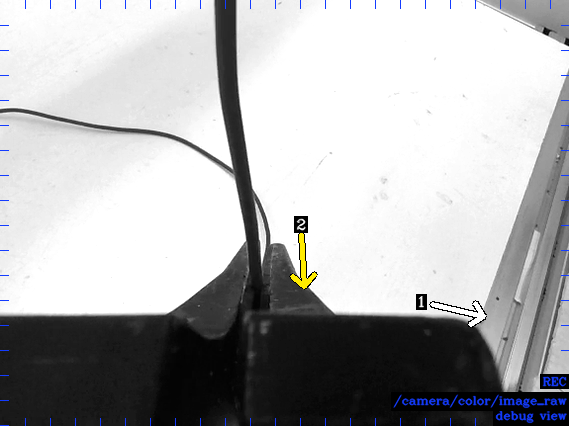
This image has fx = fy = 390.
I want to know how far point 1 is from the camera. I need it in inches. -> 10.7
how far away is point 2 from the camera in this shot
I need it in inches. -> 3.9
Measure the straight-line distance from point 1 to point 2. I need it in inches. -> 8.8
